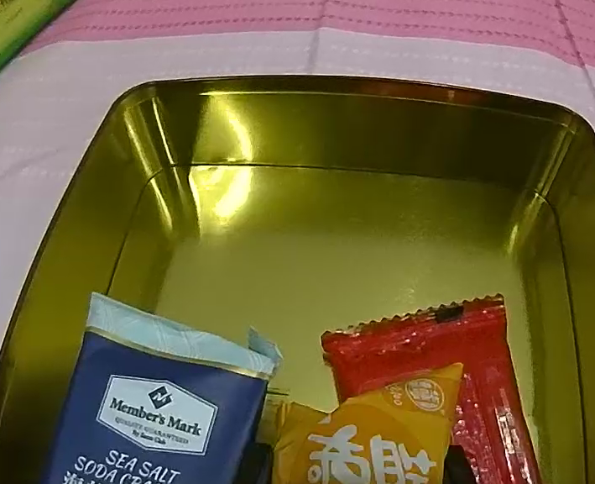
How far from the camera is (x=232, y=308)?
184 millimetres

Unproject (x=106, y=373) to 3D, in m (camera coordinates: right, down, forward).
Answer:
(-0.049, 0.032, 0.123)

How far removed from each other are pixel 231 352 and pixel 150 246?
0.279ft

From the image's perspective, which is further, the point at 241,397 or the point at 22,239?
the point at 22,239

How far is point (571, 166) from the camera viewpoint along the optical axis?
6.78 inches

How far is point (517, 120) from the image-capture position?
17.5 cm

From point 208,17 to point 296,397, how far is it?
0.24m

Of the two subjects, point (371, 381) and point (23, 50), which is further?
point (23, 50)

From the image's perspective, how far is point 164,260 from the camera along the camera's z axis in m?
0.20

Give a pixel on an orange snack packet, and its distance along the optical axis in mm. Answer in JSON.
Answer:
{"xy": [367, 428], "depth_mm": 99}

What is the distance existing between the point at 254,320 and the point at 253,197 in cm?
5.4

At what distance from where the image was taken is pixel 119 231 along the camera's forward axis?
0.607 feet

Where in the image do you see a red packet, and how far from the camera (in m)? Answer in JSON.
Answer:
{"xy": [460, 344], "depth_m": 0.155}

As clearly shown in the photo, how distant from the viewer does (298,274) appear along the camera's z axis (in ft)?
0.62

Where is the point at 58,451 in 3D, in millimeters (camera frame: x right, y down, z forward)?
(-62, 50, 113)

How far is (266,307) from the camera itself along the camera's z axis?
0.18 meters

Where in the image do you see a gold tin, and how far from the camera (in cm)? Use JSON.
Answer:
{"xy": [351, 125], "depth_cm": 19.4}

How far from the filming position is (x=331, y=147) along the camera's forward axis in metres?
0.20

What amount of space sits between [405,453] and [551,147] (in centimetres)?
13.6

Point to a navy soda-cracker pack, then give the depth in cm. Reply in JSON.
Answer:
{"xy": [149, 436], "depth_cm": 11.6}

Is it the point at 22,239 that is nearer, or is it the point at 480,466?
the point at 480,466
